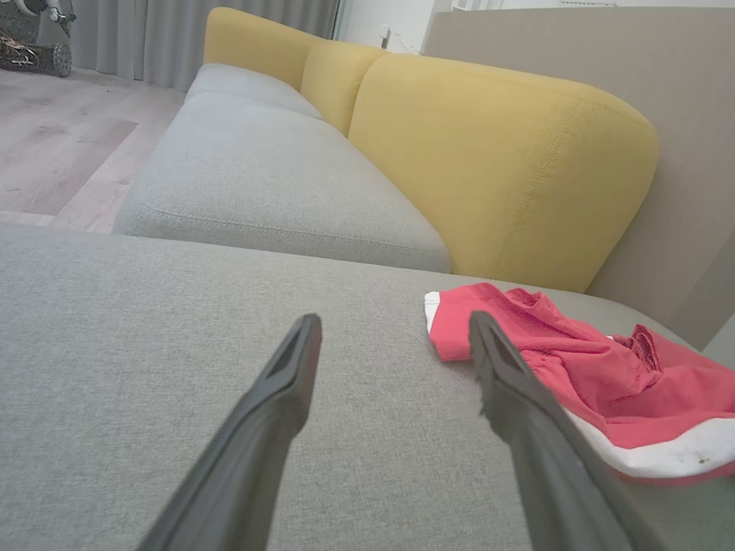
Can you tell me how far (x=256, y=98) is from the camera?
150.7 cm

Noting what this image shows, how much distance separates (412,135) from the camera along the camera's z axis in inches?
40.41

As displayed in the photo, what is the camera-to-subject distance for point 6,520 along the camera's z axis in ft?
0.500

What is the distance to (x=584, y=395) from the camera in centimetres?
25.9

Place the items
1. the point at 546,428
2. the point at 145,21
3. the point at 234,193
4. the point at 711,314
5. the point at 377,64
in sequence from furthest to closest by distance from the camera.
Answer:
the point at 145,21
the point at 377,64
the point at 711,314
the point at 234,193
the point at 546,428

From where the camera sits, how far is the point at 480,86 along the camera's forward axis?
31.58 inches

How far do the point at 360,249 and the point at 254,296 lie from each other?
0.318 meters

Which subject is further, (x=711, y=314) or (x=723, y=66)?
(x=711, y=314)

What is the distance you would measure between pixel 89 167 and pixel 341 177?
1.121 m

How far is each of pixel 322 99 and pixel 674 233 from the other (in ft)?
5.645

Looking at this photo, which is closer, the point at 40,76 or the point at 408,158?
the point at 408,158

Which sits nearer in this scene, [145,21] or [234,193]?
[234,193]

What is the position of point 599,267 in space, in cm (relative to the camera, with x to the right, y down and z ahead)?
(50.1, -1.8, 77.3)

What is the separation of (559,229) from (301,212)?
462 mm

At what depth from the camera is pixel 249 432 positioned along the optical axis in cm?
6.8

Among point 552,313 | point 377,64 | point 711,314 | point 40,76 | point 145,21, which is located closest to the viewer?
point 552,313

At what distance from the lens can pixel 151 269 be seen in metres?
0.336

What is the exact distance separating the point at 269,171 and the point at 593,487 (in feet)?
2.336

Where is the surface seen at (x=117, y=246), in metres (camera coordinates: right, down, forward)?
(-0.237, -0.027, 0.367)

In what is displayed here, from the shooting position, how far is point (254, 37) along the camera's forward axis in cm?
246.1

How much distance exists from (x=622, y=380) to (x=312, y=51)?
2.661 metres

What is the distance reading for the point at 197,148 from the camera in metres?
0.730

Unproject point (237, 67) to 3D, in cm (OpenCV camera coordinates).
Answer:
(-83.5, -134.4, 250.3)
